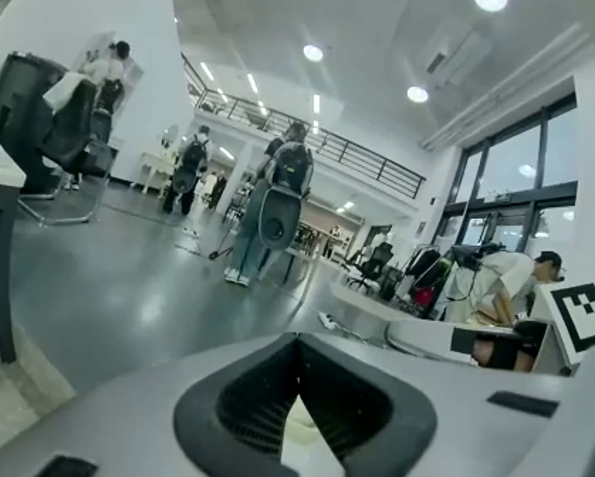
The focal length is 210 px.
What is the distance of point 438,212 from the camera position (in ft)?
15.88

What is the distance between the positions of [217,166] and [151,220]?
5.36 meters

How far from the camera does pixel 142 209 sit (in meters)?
2.59

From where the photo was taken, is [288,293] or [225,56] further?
[225,56]

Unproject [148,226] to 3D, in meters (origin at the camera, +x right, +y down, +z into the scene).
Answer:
(-1.646, -0.122, 2.092)

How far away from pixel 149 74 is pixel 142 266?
3.34m

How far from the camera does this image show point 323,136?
20.364 feet

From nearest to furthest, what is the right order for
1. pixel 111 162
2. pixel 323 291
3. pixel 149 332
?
1. pixel 149 332
2. pixel 111 162
3. pixel 323 291

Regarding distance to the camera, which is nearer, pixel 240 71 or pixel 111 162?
pixel 111 162

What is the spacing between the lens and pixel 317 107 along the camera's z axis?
264.44 inches

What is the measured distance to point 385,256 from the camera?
173.19 inches

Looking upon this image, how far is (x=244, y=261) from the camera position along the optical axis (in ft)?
6.14

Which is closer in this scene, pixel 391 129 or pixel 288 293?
pixel 288 293

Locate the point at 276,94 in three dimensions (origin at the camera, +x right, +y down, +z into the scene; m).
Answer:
(-0.783, -5.316, 6.955)

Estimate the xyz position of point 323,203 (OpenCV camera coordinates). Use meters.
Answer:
(0.981, -1.333, 8.103)

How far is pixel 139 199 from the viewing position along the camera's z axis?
9.707 feet

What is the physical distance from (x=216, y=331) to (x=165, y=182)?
4.17 m

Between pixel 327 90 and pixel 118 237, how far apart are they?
6971mm

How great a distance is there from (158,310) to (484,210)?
5201 mm

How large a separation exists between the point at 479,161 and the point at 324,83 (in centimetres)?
495.4

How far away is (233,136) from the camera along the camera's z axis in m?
5.86

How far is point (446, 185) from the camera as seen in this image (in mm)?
4785

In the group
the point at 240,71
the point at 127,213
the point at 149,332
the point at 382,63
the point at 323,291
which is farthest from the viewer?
the point at 240,71
